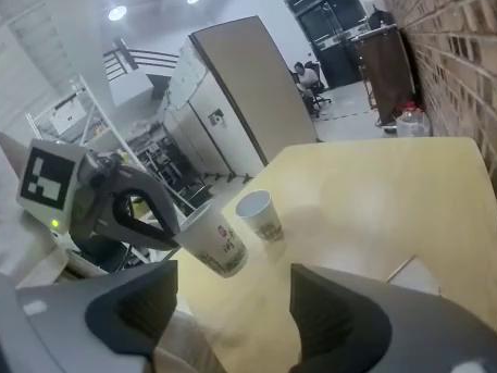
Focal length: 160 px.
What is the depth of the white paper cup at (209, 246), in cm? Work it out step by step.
True span ≈ 5.4 cm
Endpoints: (198, 259), (230, 226)
Apparent span = √((230 − 198)² + (259 − 226)²) = 46 px
Depth = focal length × true span ÷ apparent span = 160 × 5.4 ÷ 46 = 18.8 cm
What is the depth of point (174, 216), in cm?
18.9
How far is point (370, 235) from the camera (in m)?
0.205
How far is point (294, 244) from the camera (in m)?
0.278
